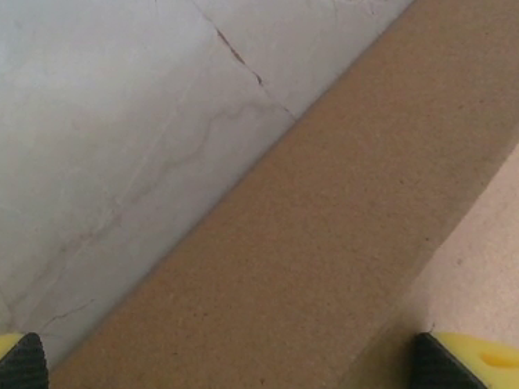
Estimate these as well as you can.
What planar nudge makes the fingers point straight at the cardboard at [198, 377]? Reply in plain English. Move 0.5 cm left and 0.1 cm down.
